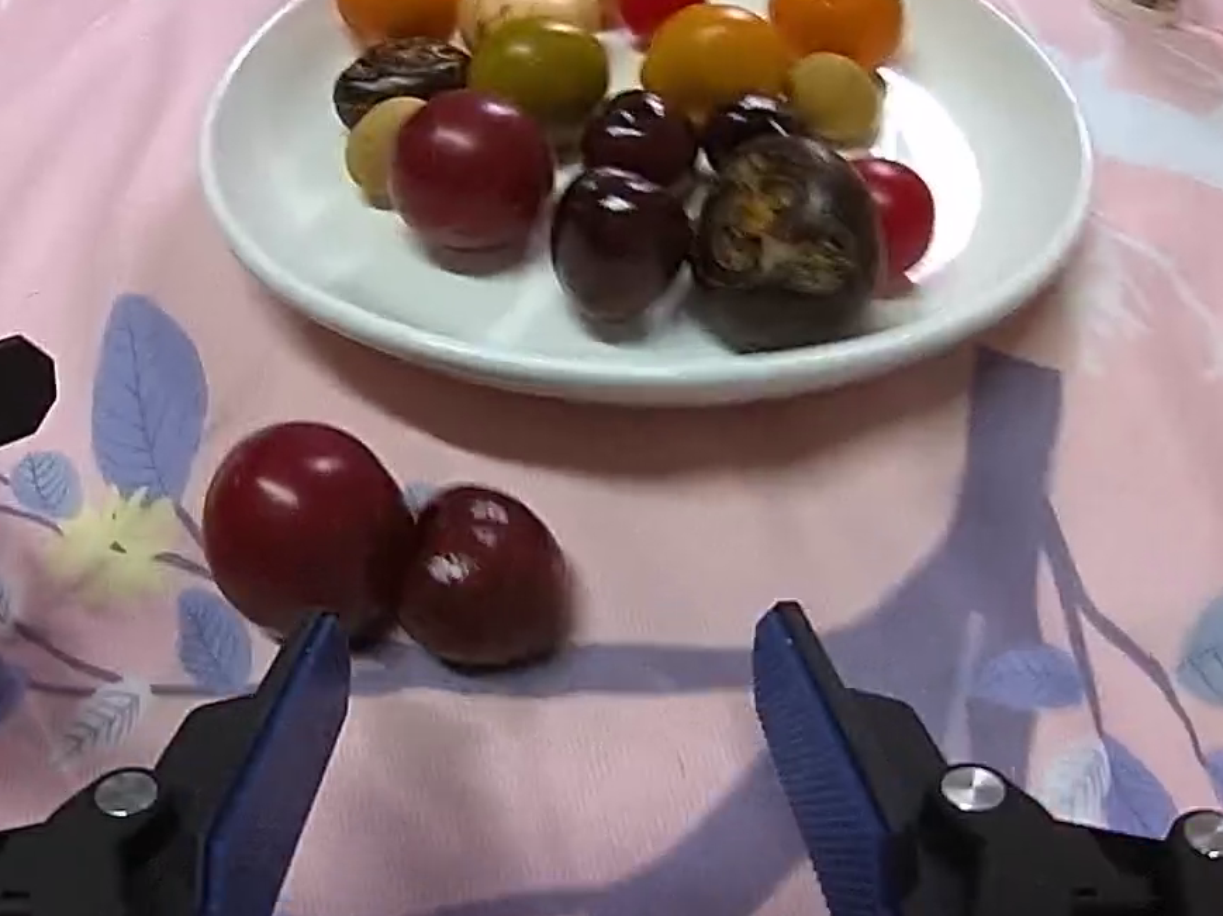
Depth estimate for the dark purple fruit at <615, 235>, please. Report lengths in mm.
roughly 177 mm
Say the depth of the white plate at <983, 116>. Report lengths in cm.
roughly 23.4 cm
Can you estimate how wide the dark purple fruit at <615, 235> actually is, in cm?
roughly 2.9 cm
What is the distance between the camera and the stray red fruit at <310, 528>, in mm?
roughly 139 mm
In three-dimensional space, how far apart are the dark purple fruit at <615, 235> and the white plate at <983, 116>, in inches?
roughly 5.6 in
